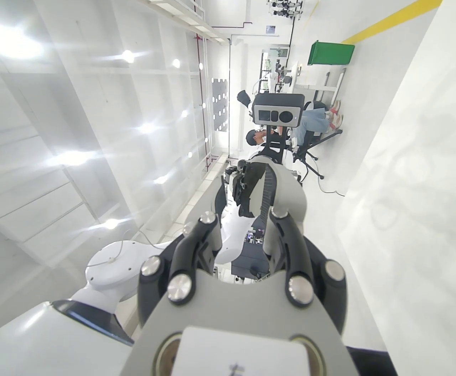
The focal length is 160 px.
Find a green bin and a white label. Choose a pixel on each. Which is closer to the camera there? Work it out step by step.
Green bin: at (328, 54), depth ~ 190.7 cm
White label: at (206, 351), depth ~ 4.5 cm
Comparison: 4.5 < 190.7
Answer: white label
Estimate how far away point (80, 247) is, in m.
3.023
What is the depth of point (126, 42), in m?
3.219
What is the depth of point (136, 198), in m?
3.834
